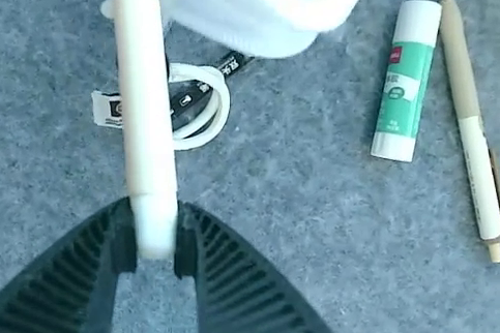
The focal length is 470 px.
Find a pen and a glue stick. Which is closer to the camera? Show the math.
Pen: pixel (141, 84), depth: about 12.1 cm
Glue stick: pixel (404, 84), depth: about 23.1 cm
Depths: 12.1 < 23.1
Answer: pen
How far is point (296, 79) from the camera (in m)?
0.248
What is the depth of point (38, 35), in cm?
25.3
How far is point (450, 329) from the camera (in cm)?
24.7
